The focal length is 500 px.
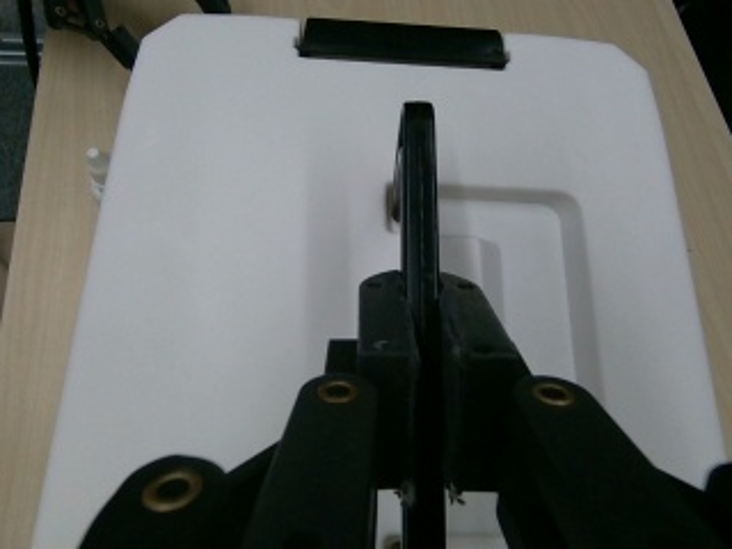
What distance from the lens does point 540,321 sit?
0.134 metres

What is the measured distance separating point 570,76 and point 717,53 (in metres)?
1.453

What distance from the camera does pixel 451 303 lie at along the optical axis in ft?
0.296

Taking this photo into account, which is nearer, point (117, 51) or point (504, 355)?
point (504, 355)

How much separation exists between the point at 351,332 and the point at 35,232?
0.328m

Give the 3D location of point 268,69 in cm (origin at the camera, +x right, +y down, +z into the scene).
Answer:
(-3.1, -6.6, 16.0)

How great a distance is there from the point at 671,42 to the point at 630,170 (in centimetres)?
45.8

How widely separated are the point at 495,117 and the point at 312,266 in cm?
8.0

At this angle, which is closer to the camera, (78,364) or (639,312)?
(78,364)

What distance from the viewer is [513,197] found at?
150 millimetres

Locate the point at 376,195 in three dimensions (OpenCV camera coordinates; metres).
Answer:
(0.003, -0.023, 0.143)

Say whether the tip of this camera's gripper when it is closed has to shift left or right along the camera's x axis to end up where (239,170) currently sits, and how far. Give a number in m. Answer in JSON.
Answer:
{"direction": "left", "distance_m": 0.045}

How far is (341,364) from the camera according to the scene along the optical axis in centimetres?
8.4

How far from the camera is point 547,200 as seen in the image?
0.493 feet

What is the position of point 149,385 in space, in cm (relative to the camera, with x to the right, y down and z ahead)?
(-4.8, 2.4, 10.9)

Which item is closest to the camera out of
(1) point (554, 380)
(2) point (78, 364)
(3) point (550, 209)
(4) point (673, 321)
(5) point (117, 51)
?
(1) point (554, 380)

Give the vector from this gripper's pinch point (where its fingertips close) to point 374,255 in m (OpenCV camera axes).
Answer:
(-0.007, -0.012, 0.021)

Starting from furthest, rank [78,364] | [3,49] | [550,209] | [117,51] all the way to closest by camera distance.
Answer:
[3,49]
[117,51]
[550,209]
[78,364]

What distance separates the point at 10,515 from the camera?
0.943ft

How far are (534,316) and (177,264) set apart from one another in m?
0.095

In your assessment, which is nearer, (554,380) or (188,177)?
(554,380)

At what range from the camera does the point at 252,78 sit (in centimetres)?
15.7

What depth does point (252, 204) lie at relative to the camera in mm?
137

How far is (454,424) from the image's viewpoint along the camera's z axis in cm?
7.6

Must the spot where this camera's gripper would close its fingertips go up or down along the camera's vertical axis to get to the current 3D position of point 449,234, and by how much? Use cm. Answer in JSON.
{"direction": "up", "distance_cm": 1.8}

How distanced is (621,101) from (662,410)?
10.3 centimetres

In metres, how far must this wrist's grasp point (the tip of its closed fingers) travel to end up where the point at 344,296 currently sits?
0.021
